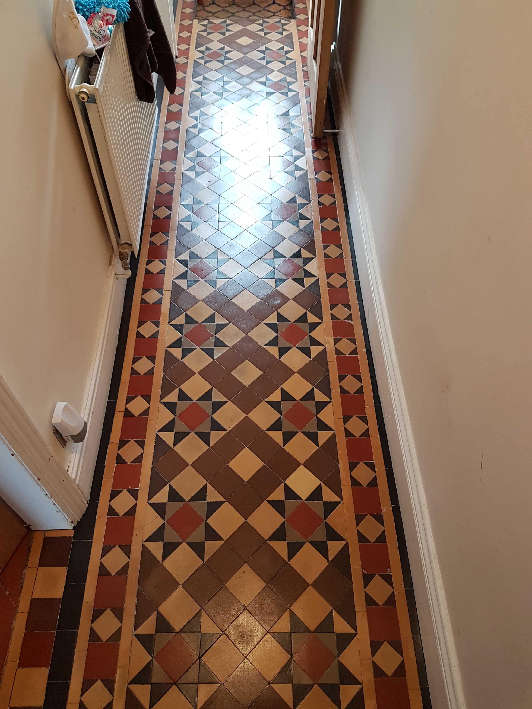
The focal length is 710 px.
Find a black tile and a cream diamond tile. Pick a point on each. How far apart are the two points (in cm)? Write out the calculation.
Black tile: pixel (71, 607), depth ≈ 154.7 cm
Cream diamond tile: pixel (268, 657), depth ≈ 150.7 cm
Offset in the image plane ≈ 44.1 cm
Depth offset = 154.7 - 150.7 = 4.0 cm
Total distance = √(offset in the image plane² + depth offset²) = √(44.1² + 4.0²) = 44.3 cm
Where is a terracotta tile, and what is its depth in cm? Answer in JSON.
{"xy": [176, 657], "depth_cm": 150.1}
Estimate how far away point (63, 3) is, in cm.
148.9
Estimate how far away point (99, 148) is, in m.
1.666
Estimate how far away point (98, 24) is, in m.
1.629
